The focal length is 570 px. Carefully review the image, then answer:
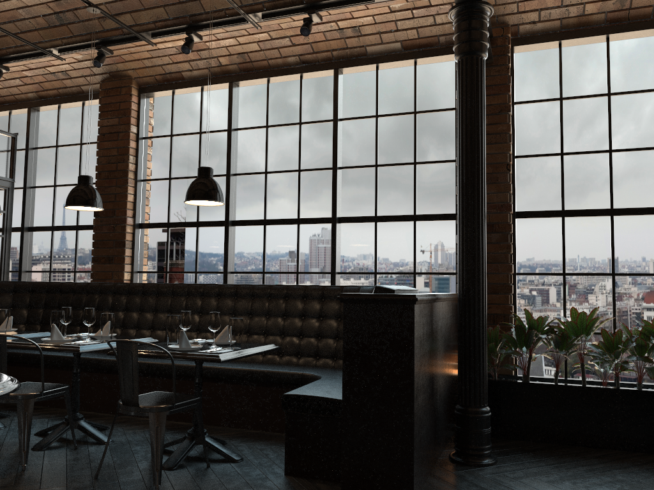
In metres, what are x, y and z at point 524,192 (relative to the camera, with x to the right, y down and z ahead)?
(1.79, -0.48, 5.16)

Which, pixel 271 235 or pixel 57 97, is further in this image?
pixel 57 97

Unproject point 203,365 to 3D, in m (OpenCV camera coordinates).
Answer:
(-1.06, 1.04, 4.87)

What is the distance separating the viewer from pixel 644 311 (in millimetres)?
4752

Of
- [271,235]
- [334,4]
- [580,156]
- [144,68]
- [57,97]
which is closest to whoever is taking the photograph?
[334,4]

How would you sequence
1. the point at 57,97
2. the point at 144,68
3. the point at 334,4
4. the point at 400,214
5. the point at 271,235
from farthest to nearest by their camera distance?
the point at 57,97 > the point at 144,68 > the point at 271,235 > the point at 400,214 > the point at 334,4

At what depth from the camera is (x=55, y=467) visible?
365 centimetres

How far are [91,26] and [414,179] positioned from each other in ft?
10.9

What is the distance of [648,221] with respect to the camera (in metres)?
4.79

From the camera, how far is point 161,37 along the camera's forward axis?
5264mm

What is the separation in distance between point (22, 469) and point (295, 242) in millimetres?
3165

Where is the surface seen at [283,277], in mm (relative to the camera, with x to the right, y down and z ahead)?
(-457, 337, 5922)

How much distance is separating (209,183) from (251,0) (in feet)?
5.71

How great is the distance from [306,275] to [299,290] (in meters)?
0.61

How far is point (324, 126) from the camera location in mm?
5894

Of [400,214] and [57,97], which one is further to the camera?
[57,97]

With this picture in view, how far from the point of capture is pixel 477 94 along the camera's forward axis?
4069mm

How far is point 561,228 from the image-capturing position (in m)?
5.02

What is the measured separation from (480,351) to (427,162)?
2.19m

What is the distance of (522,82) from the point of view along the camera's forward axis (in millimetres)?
5236

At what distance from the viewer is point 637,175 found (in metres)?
4.85

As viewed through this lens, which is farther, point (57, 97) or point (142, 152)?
point (57, 97)

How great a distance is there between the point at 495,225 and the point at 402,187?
1.00m
